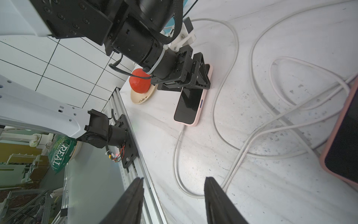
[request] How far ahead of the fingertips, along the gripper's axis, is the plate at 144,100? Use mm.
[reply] 358
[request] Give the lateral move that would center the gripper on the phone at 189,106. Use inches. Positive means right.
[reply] +1.3
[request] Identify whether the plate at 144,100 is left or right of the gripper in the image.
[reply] left
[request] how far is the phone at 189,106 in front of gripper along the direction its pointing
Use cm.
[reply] 22.4
